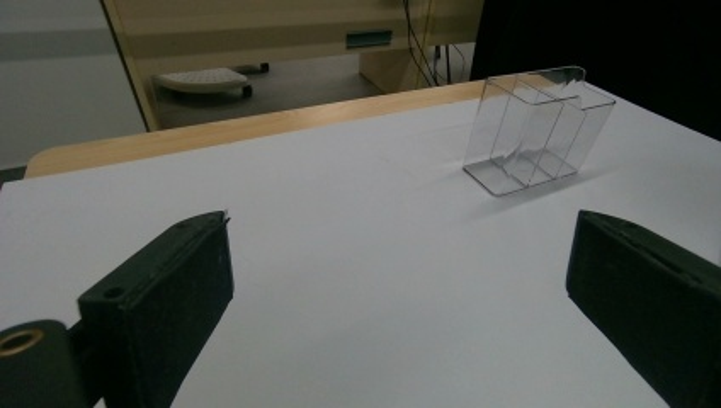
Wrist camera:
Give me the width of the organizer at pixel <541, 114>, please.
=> About 13.4 centimetres.
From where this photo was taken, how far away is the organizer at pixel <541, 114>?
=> About 31.6 centimetres.
